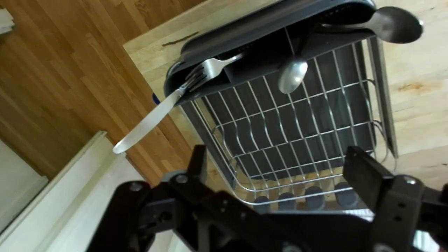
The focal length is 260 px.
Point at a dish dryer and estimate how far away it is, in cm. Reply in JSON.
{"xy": [277, 135], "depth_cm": 53.8}
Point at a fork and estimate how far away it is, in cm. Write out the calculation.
Location: (207, 70)
Edges: (209, 58), (218, 74)
Span in the image = √((218 − 209)² + (74 − 58)²) = 18 px
Actual span ≈ 2.5 cm
Distance from the camera = focal length × actual span / span in the image = 260 × 2.5 / 18 = 36.1 cm
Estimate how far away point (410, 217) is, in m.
0.085
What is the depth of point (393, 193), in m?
0.098
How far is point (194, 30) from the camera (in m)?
0.492
